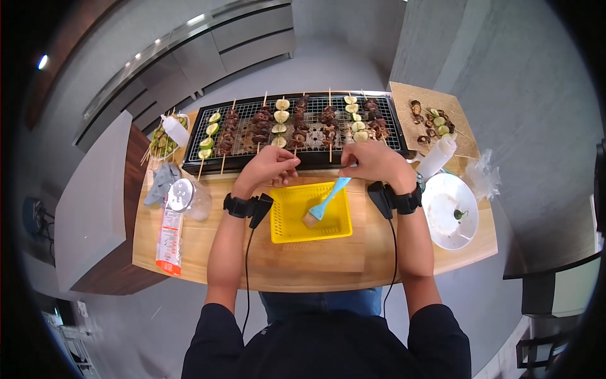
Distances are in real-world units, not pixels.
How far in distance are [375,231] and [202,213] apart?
45.0 cm

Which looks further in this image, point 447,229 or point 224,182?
point 224,182

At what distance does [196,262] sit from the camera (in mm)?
408

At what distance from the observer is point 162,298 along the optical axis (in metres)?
0.909

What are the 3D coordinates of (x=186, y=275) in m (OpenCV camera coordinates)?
(-0.343, 0.239, 0.406)

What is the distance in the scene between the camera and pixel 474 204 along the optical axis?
40.4 cm

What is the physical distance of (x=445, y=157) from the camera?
359mm

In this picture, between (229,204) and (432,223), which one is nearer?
(229,204)

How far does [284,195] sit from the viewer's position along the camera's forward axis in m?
0.444

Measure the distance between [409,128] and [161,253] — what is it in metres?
0.815

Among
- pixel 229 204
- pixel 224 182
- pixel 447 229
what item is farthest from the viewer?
pixel 224 182

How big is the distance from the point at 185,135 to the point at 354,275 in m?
0.601

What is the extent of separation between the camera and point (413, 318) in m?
0.245

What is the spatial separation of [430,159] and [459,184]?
0.515ft

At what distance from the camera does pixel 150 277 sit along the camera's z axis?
0.850 metres

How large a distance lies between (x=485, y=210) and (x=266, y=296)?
0.751 metres

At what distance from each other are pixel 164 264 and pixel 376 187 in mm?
576

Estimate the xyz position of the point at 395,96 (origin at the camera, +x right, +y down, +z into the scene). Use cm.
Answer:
(27.1, -29.7, 54.4)

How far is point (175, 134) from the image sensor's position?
44.9 centimetres

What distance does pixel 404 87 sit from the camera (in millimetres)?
570

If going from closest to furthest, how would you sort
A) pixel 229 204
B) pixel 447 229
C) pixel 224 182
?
1. pixel 229 204
2. pixel 447 229
3. pixel 224 182

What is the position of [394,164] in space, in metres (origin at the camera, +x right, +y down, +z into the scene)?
(0.122, -0.035, 0.273)
